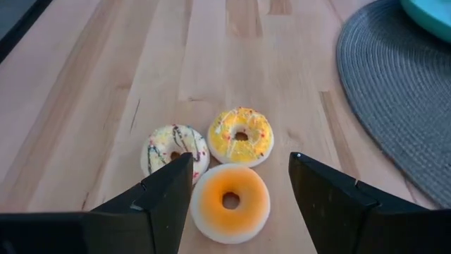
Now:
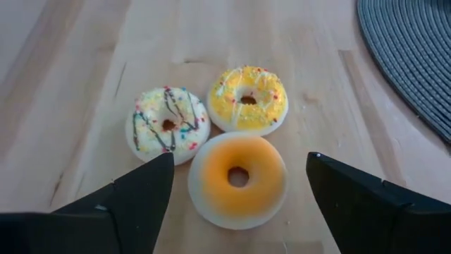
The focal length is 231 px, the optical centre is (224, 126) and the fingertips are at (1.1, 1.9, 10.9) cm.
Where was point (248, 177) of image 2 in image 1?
[239, 201]
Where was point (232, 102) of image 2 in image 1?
[228, 139]
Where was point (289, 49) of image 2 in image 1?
[277, 90]
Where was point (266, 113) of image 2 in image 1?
[254, 149]
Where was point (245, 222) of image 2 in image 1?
[235, 238]
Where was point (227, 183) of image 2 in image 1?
[221, 205]
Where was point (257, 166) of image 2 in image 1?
[246, 191]
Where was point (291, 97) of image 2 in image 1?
[277, 133]
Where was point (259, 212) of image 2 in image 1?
[247, 229]
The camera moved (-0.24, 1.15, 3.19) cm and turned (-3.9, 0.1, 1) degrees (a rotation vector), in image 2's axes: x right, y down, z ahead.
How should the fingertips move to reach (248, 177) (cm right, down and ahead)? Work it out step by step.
In image 1: (239, 201)
Lens distortion: small
Without the rotation = (239, 201) rotated by (3.9, -0.1, -1) degrees = (239, 184)
Disparity in x = 239 - 248 = -9 px, too small to triangulate
Estimated depth ~ 11.7 cm
Right of the camera = (x - centre x) * depth / focal length = (248 - 224) * 11.7 / 231 = 1.2 cm
Down from the camera = (y - centre y) * depth / focal length = (177 - 126) * 11.7 / 231 = 2.6 cm
From the fingertips = (right, down, depth) - fingertips = (1.2, 2.6, 11.7) - (1.1, 1.9, 10.9) = (0.1, 0.7, 0.8) cm
Would the fingertips close on that exact spot? maybe
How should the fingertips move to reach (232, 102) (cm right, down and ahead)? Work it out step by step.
In image 1: (228, 139)
Lens distortion: small
Without the rotation = (228, 139) rotated by (3.9, -0.1, -1) degrees = (228, 123)
Disparity in y = 123 - 102 = 21 px
Pixels from centre = 123 - 126 = -3 px
Depth = (focal length * move down - pixels from centre * move ahead) / disparity = (231 * 1.15 - (-3) * 3.19) / 21 = (265.65 - (-9.57)) / 21 = 275.22 / 21 = 13.1 cm
Right of the camera = (x - centre x) * depth / focal length = (232 - 224) * 13.1 / 231 = 0.5 cm
Down from the camera = (y - centre y) * depth / focal length = (102 - 126) * 13.1 / 231 = -1.4 cm
From the fingertips = (right, down, depth) - fingertips = (0.5, -1.4, 13.1) - (1.1, 1.9, 10.9) = (-0.6, -3.3, 2.2) cm
Would the fingertips close on that exact spot? no
